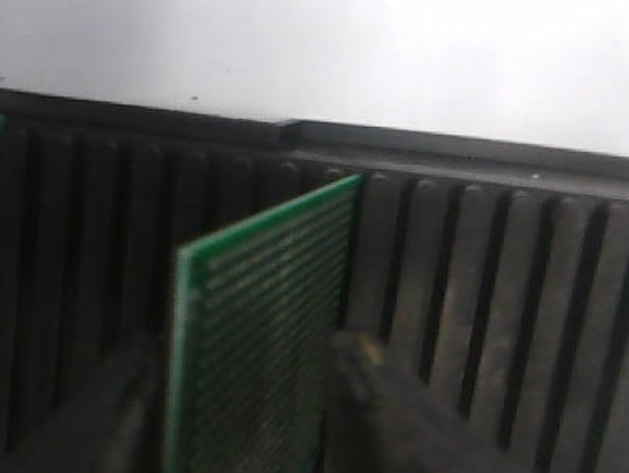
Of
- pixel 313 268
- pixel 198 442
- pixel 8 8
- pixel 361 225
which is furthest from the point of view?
pixel 8 8

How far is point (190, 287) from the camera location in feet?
0.29

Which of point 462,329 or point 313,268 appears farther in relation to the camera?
point 462,329

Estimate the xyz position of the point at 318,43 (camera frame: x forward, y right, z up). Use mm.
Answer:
(188, 1, 47)

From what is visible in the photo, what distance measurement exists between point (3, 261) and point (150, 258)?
3.2 centimetres

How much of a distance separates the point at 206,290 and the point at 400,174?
0.08m

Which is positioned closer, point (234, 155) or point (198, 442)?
point (198, 442)

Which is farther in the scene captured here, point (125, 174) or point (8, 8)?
point (8, 8)

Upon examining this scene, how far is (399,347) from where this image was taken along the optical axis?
166mm

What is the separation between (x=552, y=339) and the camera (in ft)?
0.55

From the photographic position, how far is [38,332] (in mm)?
165

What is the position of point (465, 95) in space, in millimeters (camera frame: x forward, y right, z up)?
(191, 36, 34)

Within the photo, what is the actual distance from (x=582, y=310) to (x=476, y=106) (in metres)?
0.06

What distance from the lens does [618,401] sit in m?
0.17

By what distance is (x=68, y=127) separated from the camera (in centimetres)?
16.2

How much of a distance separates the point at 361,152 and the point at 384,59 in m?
0.03

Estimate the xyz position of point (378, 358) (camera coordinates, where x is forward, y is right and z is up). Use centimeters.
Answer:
(11.7, 0.9, -1.8)

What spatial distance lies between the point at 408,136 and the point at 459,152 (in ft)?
0.04

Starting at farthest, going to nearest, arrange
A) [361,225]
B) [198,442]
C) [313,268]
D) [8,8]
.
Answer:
[8,8] → [361,225] → [313,268] → [198,442]

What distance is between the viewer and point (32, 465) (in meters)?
0.08

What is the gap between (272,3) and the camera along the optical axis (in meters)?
0.19

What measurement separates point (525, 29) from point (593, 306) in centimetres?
6.8

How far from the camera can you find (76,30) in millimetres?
186
